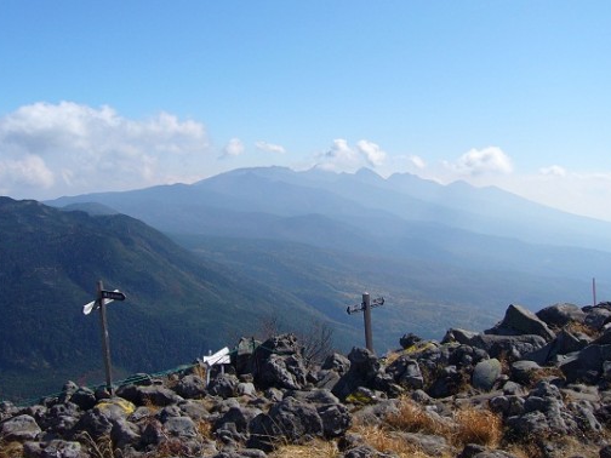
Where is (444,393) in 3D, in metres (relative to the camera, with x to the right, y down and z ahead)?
(2.88, 3.42, 11.46)

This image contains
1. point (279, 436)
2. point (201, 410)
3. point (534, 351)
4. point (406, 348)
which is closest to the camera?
point (279, 436)

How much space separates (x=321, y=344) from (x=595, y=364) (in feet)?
77.8

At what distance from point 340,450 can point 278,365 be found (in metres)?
6.11

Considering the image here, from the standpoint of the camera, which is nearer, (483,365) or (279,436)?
(279,436)

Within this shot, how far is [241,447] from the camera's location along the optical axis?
771 cm

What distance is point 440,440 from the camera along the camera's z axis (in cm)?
780

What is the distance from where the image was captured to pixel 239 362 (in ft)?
49.4

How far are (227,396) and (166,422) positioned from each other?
3384 mm

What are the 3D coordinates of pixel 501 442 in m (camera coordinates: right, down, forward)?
(2.75, 3.01, 7.73)

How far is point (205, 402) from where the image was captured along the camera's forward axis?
36.5 ft

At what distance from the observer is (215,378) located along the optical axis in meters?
13.0

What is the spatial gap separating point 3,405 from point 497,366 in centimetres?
1203

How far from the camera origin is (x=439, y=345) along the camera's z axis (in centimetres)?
1526

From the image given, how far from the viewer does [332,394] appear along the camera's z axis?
1069cm

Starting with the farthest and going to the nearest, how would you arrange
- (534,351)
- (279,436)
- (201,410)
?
(534,351) > (201,410) > (279,436)

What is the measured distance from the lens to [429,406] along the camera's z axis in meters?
9.70

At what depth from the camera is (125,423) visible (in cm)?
854

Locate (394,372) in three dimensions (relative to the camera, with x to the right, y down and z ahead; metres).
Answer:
(1.97, 3.18, 12.21)

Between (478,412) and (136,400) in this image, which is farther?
(136,400)

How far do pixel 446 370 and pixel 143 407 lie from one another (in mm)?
6276

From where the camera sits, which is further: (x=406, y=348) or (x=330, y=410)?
(x=406, y=348)

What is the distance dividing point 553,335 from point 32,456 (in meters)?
12.6
